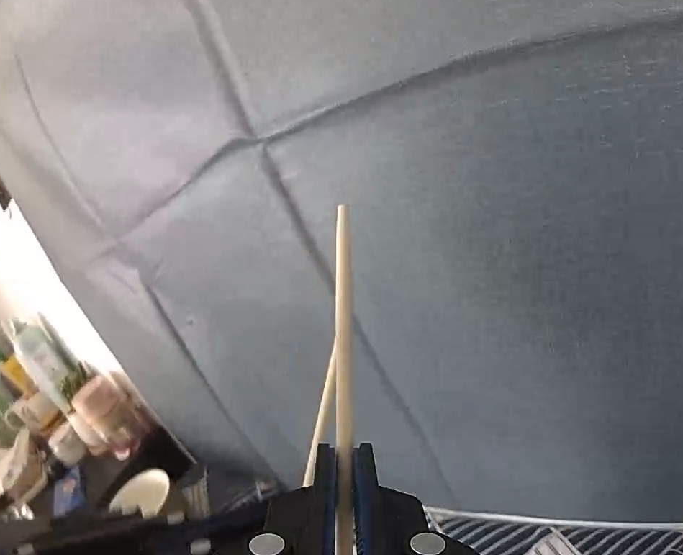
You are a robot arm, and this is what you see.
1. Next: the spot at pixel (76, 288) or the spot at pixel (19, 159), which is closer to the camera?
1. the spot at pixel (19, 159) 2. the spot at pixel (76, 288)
1
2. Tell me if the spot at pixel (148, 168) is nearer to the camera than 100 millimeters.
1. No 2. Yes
1
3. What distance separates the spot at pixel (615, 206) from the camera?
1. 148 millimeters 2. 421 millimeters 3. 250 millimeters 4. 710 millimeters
1
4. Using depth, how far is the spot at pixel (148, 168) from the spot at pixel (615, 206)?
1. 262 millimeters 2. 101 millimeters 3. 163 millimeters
1
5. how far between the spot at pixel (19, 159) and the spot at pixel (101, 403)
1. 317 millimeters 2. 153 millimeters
1
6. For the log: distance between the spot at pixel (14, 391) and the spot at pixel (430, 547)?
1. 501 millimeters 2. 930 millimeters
2
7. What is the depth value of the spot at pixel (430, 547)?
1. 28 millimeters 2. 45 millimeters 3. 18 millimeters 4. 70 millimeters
4
